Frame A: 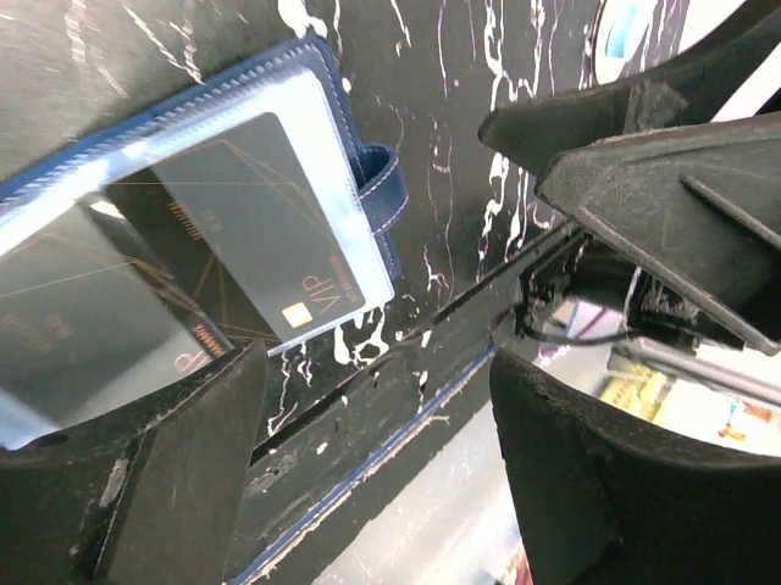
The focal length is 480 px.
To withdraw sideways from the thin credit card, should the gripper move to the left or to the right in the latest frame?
right
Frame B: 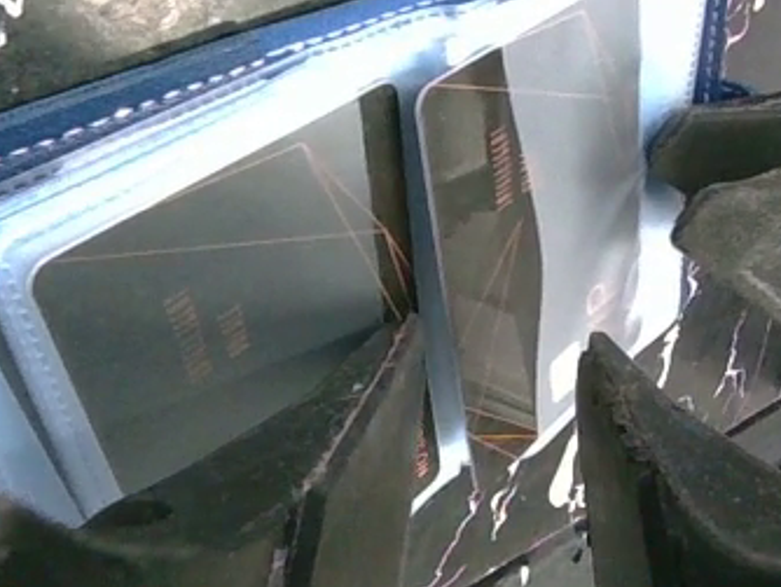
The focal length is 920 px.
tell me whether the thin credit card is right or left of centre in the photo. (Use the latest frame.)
right
